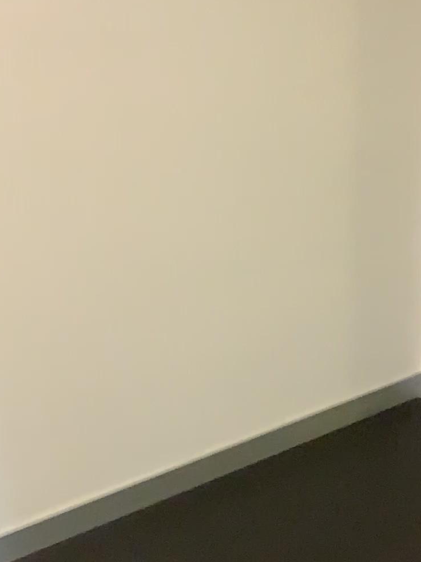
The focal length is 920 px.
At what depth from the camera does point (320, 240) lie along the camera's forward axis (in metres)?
2.28

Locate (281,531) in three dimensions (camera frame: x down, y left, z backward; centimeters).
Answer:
(60, -17, -214)

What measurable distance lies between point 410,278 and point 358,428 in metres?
0.44

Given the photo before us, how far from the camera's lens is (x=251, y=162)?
6.88 feet

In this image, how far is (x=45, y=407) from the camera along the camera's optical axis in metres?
2.03

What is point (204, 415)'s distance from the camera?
7.47 feet

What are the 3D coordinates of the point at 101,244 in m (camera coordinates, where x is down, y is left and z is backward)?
(-0.08, 0.23, -1.97)

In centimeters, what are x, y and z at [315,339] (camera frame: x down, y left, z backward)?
(15, -27, -239)

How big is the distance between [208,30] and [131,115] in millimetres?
239

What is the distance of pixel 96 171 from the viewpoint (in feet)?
6.28

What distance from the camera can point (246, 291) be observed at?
7.28 feet

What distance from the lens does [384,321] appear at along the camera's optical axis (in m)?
2.50

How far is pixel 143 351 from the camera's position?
2120 millimetres

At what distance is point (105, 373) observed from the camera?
6.84 feet
